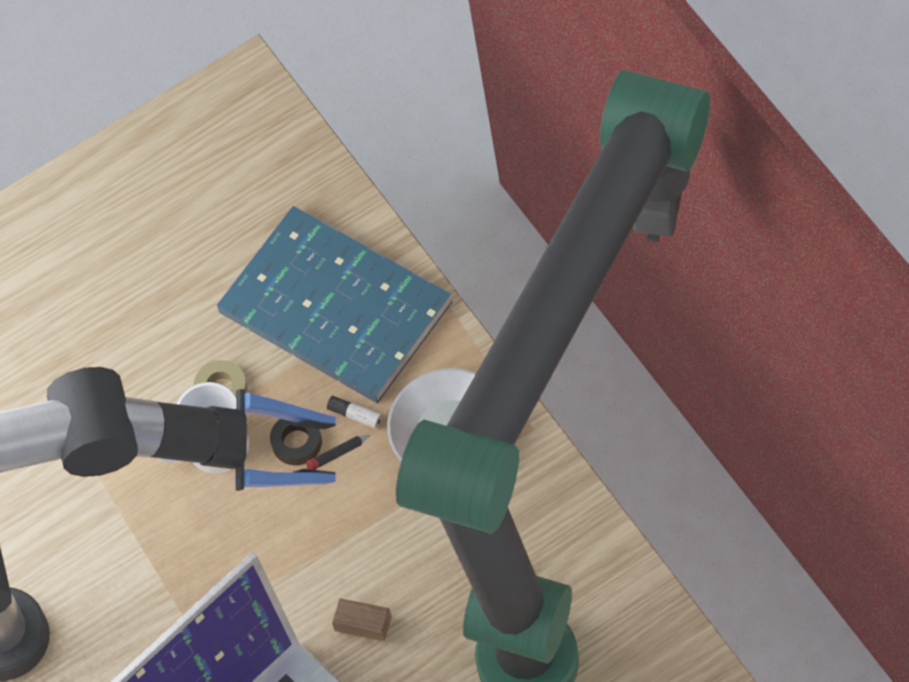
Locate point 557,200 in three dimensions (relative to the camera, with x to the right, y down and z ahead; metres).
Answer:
(0.143, -0.194, 5.030)

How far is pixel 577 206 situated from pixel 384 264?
615 millimetres

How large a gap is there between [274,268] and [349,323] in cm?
12.2

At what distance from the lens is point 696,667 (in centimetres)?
415.1

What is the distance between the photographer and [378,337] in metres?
4.360

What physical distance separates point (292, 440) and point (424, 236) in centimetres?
97.5

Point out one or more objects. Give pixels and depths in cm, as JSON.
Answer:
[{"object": "book", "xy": [335, 304], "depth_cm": 438.6}, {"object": "battery", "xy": [353, 411], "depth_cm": 432.1}]

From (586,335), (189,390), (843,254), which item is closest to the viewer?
(843,254)

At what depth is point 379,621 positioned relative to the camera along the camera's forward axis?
4.185 meters

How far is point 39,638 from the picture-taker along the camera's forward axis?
4208mm

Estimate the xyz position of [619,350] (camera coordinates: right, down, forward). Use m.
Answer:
(0.232, 0.013, 5.144)

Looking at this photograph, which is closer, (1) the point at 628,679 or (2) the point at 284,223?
(1) the point at 628,679

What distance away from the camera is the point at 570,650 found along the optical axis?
413.7 centimetres

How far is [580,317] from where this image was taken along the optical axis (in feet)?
12.299

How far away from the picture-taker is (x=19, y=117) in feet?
17.770

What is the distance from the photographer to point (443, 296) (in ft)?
14.360

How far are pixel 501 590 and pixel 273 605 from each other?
0.372 metres

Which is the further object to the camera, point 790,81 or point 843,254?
point 790,81
